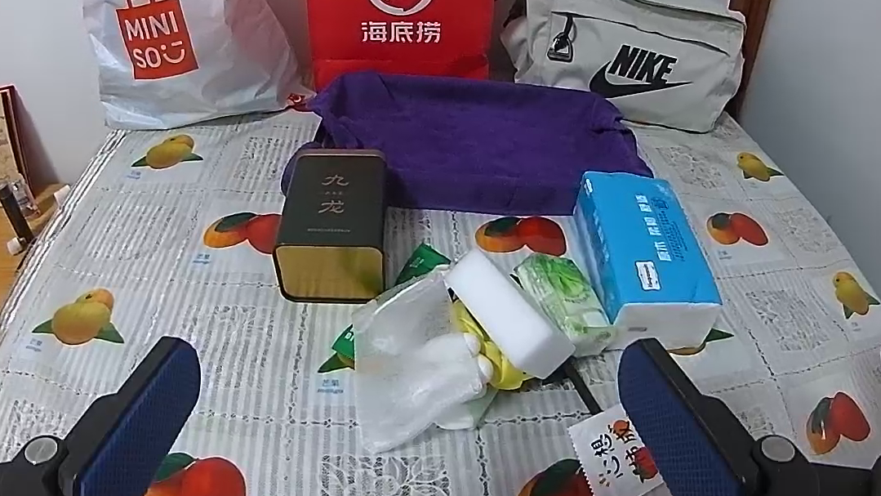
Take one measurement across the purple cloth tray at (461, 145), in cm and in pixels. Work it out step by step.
True span ≈ 35.0 cm
Opposite edges: (317, 134), (641, 158)
Apparent span = sqrt((641 - 317)^2 + (158 - 134)^2) = 325 px
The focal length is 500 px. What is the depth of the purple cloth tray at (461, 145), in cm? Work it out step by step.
Distance = focal length * true span / apparent span = 500 * 35.0 / 325 = 53.8 cm
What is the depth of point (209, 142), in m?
0.55
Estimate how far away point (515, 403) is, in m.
0.31
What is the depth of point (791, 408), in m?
0.29
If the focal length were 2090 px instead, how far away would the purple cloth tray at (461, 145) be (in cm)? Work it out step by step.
Distance = focal length * true span / apparent span = 2090 * 35.0 / 325 = 225.1 cm
